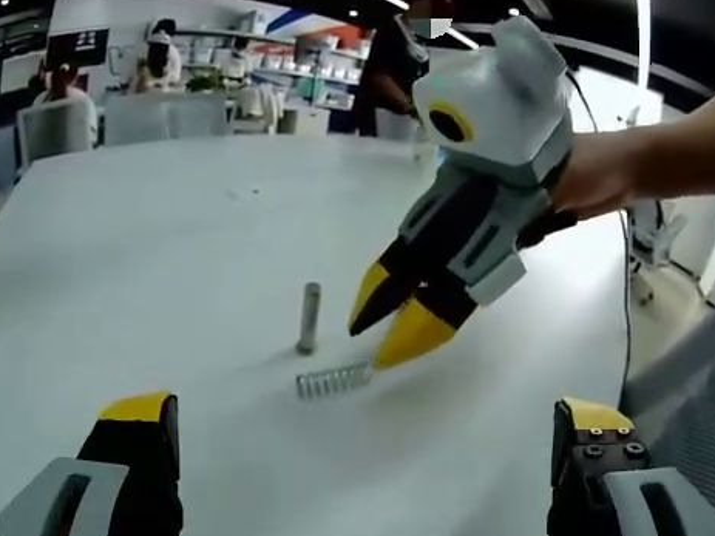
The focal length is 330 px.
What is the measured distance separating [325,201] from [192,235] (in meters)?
0.24

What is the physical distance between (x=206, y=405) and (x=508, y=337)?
0.27m

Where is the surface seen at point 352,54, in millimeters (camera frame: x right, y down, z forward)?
(-117, -3417, 4468)

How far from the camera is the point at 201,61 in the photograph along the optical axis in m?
3.68

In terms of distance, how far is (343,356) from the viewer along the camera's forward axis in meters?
0.24

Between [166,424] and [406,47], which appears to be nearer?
[166,424]

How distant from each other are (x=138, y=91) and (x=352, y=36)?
415.4cm

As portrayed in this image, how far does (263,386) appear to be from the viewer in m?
0.20

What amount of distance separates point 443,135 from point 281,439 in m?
0.20

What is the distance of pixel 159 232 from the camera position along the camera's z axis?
1.170 ft

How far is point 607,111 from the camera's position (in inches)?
132.52

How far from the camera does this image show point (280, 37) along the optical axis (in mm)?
3933

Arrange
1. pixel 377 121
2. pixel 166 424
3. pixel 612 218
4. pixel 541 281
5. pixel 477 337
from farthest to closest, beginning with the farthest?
pixel 377 121, pixel 612 218, pixel 541 281, pixel 477 337, pixel 166 424

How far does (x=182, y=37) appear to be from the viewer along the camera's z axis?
10.940 ft

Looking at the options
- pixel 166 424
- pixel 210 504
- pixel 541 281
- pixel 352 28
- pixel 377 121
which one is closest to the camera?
pixel 166 424

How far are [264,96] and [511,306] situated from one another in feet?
9.10

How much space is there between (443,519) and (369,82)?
163.0 cm

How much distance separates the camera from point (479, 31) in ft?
13.97

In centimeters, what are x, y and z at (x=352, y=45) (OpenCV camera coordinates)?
(-12.6, -370.5, 456.7)

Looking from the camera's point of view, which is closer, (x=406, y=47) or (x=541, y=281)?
(x=541, y=281)

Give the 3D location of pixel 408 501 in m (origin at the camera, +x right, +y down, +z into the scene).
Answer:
(0.026, 0.131, 0.147)

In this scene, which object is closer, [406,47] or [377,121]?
[406,47]

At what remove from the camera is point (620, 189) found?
151 millimetres
